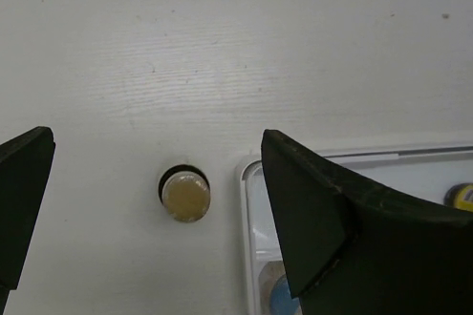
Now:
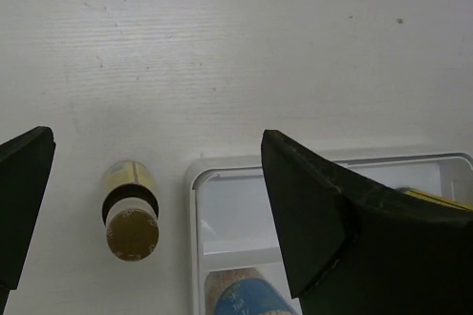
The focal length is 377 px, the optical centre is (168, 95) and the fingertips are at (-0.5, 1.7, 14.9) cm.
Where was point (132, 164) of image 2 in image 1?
[184, 161]
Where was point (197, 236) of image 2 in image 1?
[249, 227]
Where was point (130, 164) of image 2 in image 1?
[183, 161]
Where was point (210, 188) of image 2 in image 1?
[260, 181]
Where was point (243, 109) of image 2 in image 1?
[288, 107]
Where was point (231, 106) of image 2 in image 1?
[277, 104]
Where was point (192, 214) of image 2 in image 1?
[243, 207]
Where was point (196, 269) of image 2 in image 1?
[249, 263]
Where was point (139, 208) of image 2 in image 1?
[190, 177]
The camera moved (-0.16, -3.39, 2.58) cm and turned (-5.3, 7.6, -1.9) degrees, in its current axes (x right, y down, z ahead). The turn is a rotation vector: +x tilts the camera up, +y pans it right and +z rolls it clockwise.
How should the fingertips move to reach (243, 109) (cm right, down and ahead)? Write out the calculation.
Same point in image 1: (288, 107)
Lens distortion: small
With the camera's turn undone = (288, 107) rotated by (5.3, -7.6, 1.9) degrees = (235, 75)
Shift in y = 75 - 109 = -34 px
Pixels from centre = 75 - 95 = -20 px
Depth = (focal length · move down - pixels from centre · move ahead) / shift = (377 · (-3.39) - (-20) · 2.58) / (-34) = (-1278.03 - (-51.6)) / (-34) = -1226.43 / (-34) = 36.1 cm
Right of the camera = (x - centre x) · depth / focal length = (243 - 168) · 36.1 / 377 = 7.2 cm
Down from the camera = (y - centre y) · depth / focal length = (109 - 95) · 36.1 / 377 = 1.3 cm
Offset = (right, down, depth) - fingertips = (7.2, 1.3, 36.1) - (-0.5, 1.7, 14.9) = (7.7, -0.4, 21.2) cm
Is that point where the fingertips would close? no
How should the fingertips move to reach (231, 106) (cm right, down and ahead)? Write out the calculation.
Same point in image 1: (277, 104)
Lens distortion: small
With the camera's turn undone = (277, 104) rotated by (5.3, -7.6, 1.9) degrees = (225, 72)
Shift in y = 72 - 106 = -34 px
Pixels from centre = 72 - 95 = -23 px
Depth = (focal length · move down - pixels from centre · move ahead) / shift = (377 · (-3.39) - (-23) · 2.58) / (-34) = (-1278.03 - (-59.34)) / (-34) = -1218.69 / (-34) = 35.8 cm
Right of the camera = (x - centre x) · depth / focal length = (231 - 168) · 35.8 / 377 = 6.0 cm
Down from the camera = (y - centre y) · depth / focal length = (106 - 95) · 35.8 / 377 = 1.0 cm
Offset = (right, down, depth) - fingertips = (6.0, 1.0, 35.8) - (-0.5, 1.7, 14.9) = (6.5, -0.7, 20.9) cm
Is that point where the fingertips would close? no
